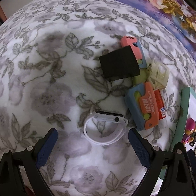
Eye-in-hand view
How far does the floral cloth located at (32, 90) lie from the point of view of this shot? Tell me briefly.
Somewhere near 12.7 cm.
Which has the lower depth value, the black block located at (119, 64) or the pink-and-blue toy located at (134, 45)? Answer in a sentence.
That would be the black block.
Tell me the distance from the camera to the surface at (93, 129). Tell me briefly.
13.1 cm.
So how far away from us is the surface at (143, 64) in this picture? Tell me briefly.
14.1 cm from the camera.
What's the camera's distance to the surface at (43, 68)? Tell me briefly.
Roughly 13.5 cm.
